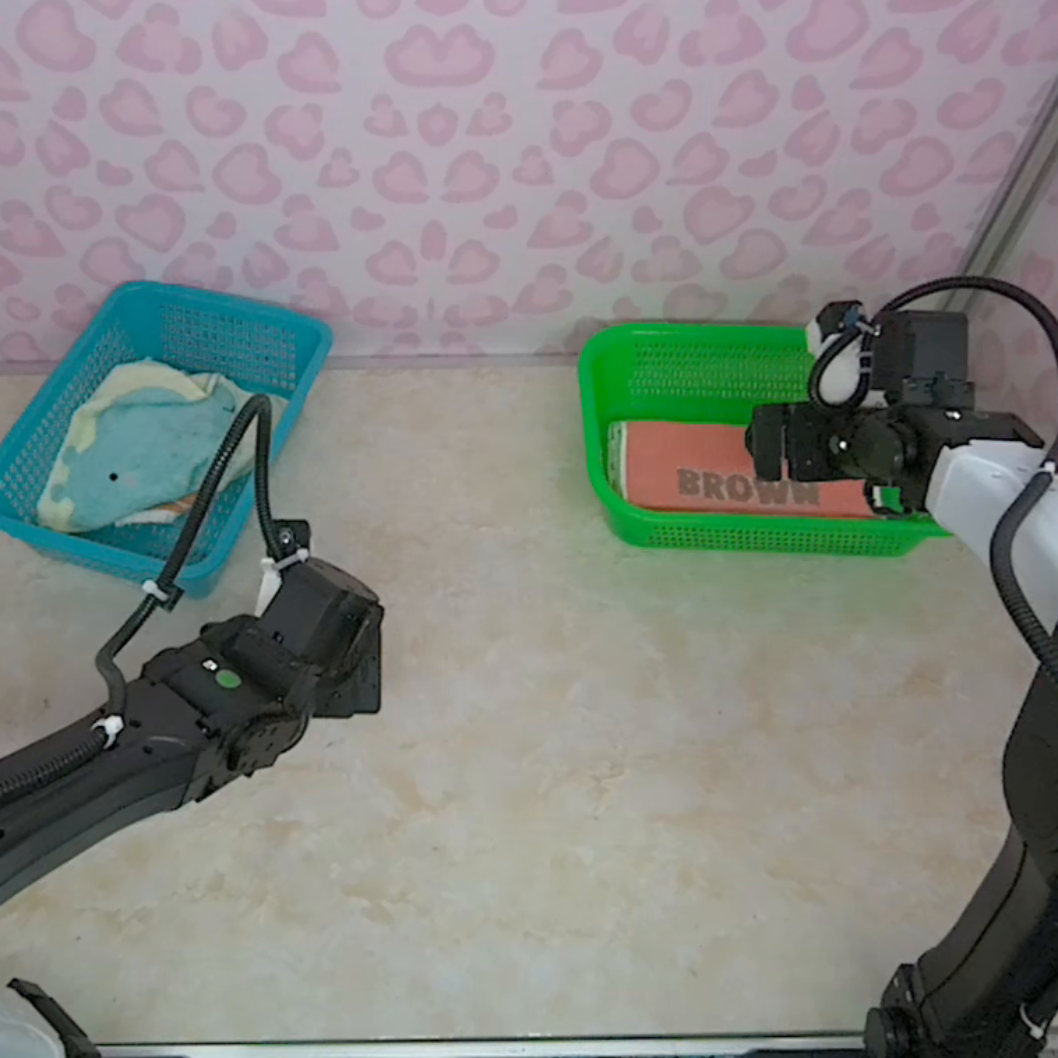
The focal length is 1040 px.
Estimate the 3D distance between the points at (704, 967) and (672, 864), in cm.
8.0
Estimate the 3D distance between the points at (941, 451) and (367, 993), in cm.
57.4
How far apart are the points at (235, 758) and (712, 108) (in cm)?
78.2
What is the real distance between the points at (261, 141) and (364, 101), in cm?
11.2
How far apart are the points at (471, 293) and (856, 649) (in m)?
0.544
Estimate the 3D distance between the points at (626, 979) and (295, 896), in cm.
26.8
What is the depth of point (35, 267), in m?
1.166
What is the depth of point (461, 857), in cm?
87.0
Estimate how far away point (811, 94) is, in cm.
101.1
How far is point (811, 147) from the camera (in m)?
1.057
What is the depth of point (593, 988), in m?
0.808
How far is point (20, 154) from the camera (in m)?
1.054
